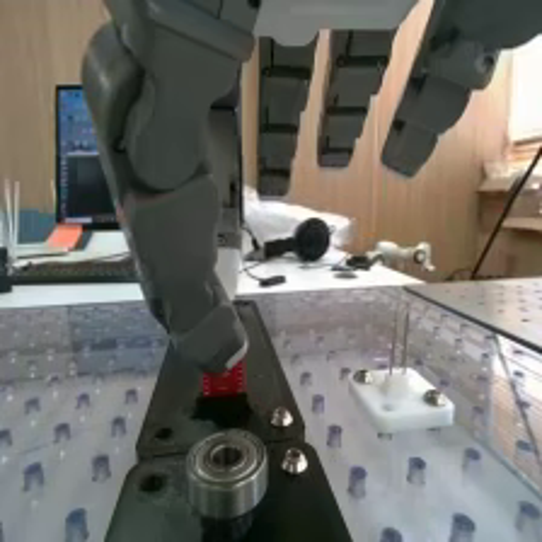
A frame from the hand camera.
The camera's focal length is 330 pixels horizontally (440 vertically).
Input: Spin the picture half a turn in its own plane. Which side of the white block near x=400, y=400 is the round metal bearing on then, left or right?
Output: right
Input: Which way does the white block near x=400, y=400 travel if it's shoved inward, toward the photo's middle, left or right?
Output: left
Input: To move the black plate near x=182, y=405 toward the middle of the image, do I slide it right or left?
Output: right
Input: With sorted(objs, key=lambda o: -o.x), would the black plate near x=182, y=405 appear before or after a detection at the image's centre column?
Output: after
